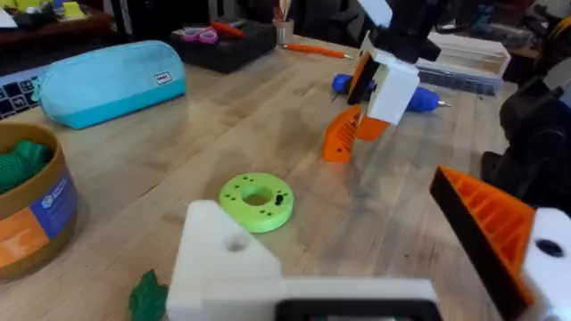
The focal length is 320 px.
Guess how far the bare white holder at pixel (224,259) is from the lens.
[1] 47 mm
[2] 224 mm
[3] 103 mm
3
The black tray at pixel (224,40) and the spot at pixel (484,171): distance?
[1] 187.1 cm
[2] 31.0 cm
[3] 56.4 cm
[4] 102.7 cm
3
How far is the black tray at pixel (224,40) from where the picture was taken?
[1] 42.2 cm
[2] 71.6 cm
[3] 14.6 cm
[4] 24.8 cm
2
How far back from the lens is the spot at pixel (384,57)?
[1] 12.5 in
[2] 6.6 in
1
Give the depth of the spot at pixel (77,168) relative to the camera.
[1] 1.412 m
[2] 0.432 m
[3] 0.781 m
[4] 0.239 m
2
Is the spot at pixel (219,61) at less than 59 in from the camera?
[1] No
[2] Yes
2
